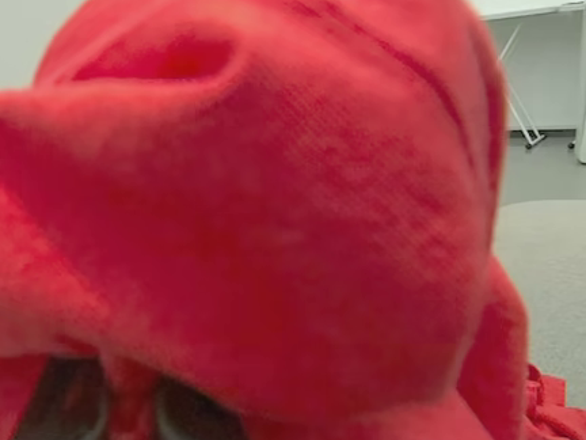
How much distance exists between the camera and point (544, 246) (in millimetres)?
1013

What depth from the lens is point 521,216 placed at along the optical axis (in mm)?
1188

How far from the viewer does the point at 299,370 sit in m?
0.078

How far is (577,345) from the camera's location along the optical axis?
70.0 centimetres

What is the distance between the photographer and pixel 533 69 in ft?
13.080

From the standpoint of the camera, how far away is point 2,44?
698 mm

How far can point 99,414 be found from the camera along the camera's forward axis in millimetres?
79

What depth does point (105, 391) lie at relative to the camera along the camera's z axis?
8.2 centimetres
